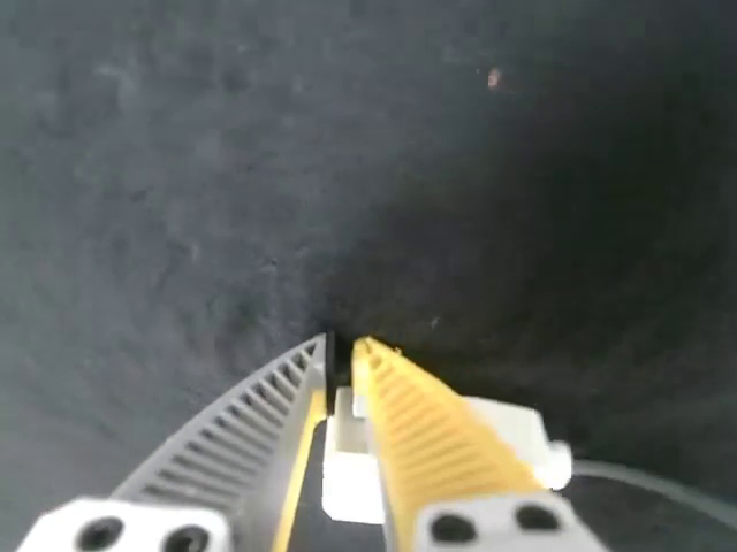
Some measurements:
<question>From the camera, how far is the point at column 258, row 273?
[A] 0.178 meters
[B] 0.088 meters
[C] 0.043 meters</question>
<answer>[B]</answer>
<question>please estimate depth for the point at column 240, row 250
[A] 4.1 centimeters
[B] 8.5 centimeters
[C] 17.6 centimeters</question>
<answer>[B]</answer>
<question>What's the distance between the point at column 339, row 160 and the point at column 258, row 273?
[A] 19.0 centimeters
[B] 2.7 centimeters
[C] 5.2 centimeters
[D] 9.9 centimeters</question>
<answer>[B]</answer>
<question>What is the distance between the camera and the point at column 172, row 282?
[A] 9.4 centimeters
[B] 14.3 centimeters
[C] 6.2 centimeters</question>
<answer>[A]</answer>
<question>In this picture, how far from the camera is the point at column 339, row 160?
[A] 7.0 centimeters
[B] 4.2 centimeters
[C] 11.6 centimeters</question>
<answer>[A]</answer>
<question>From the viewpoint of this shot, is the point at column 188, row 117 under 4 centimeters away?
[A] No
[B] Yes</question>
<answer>[A]</answer>
